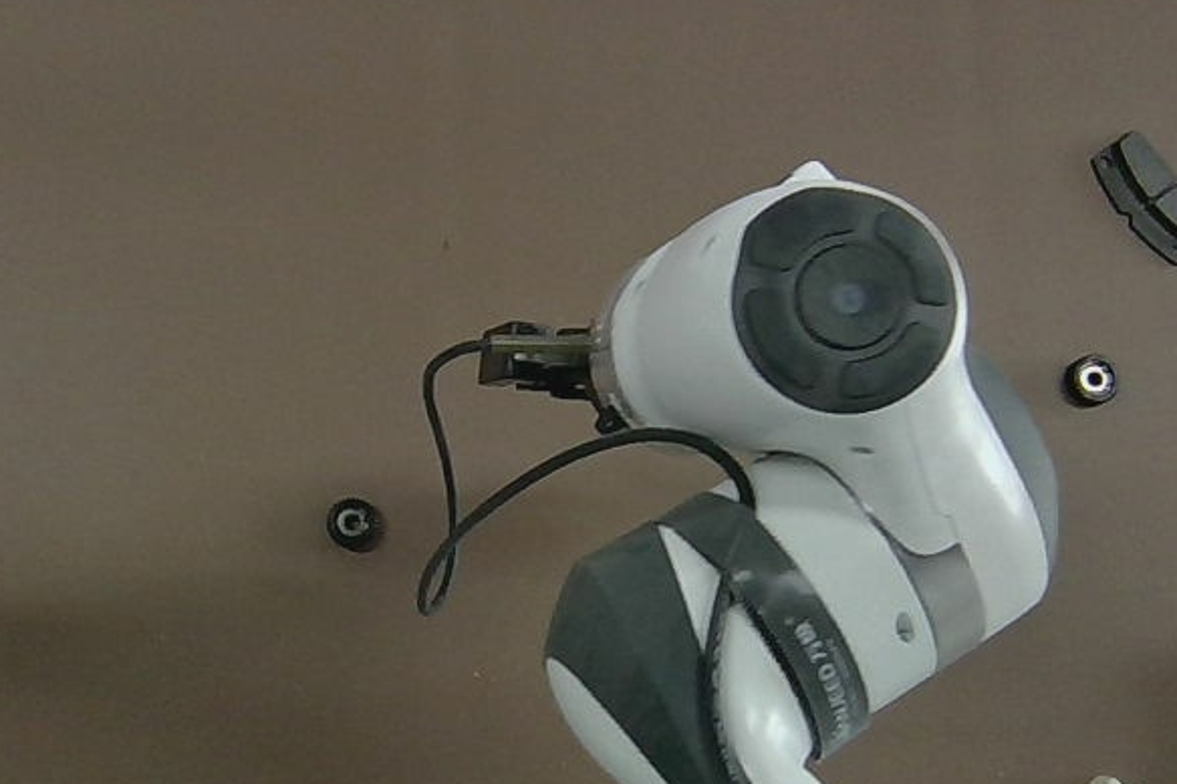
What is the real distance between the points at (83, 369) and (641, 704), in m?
0.555
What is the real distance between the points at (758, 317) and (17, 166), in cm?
63.2
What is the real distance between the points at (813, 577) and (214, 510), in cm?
50.5
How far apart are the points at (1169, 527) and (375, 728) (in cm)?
52.4
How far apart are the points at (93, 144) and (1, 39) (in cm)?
9.7
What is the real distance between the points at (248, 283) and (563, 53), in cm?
26.2
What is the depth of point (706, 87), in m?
0.925
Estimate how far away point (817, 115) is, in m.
0.924
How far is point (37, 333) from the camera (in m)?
0.893
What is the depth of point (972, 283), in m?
0.902
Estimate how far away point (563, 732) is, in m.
0.471
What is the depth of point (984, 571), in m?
0.461
